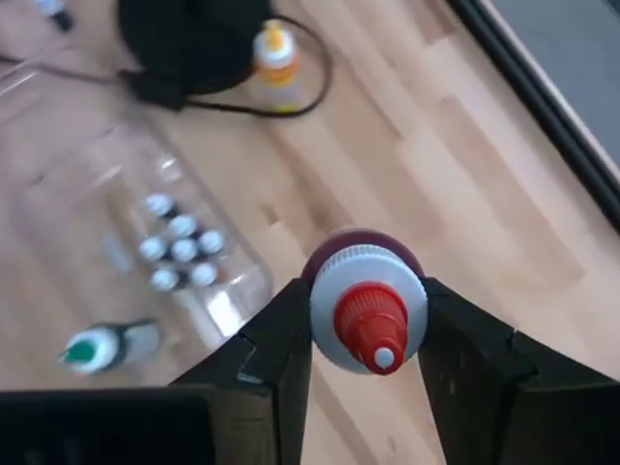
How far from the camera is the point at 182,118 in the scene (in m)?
0.413

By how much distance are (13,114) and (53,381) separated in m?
0.253

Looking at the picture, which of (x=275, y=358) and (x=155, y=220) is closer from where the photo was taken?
(x=275, y=358)

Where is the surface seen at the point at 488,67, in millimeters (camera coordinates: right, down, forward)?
(185, -170, 424)

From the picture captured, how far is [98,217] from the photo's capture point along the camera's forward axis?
15.64 inches

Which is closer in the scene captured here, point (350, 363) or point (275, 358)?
point (275, 358)

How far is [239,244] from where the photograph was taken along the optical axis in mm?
394

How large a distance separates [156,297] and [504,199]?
0.341m

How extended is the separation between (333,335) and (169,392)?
61 mm

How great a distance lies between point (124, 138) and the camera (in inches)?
16.12

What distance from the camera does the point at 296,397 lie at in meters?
0.077

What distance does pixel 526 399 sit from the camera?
5.9cm

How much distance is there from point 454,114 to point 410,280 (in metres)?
0.369

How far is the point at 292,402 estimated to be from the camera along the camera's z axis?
7.4 centimetres

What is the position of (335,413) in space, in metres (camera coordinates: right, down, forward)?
(0.023, 0.161, 0.371)

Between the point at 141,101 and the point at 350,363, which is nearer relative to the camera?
the point at 350,363

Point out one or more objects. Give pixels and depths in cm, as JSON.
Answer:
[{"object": "white collar", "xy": [332, 287], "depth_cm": 9.5}]

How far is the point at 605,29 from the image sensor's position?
1.394m
